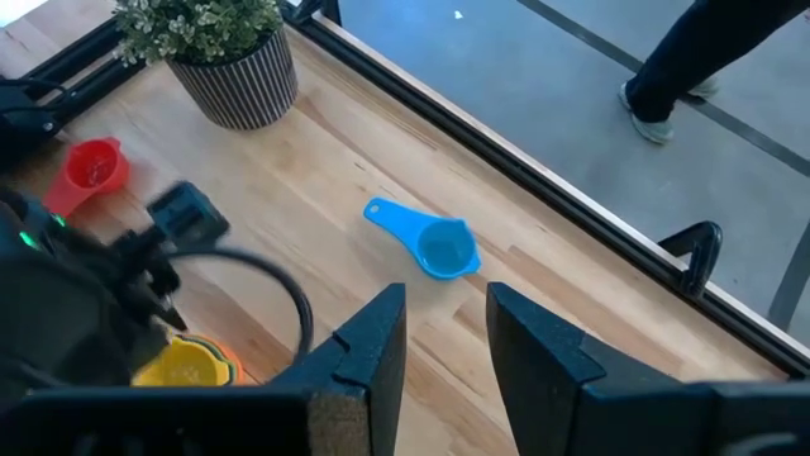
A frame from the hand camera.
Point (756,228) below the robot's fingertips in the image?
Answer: No.
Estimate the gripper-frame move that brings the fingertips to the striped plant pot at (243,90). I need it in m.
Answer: The hand-frame displacement from the fingertips to the striped plant pot at (243,90) is 0.199m left, 0.041m up and 0.380m forward.
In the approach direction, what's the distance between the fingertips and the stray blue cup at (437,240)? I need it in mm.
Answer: The approach depth from the fingertips to the stray blue cup at (437,240) is about 328mm.
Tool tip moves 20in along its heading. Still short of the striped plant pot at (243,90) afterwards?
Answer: No.
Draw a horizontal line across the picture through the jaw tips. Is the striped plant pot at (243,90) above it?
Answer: Yes.
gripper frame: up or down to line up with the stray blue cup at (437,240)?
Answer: To aim directly at the stray blue cup at (437,240), the end effector must shift, in its own frame, down.
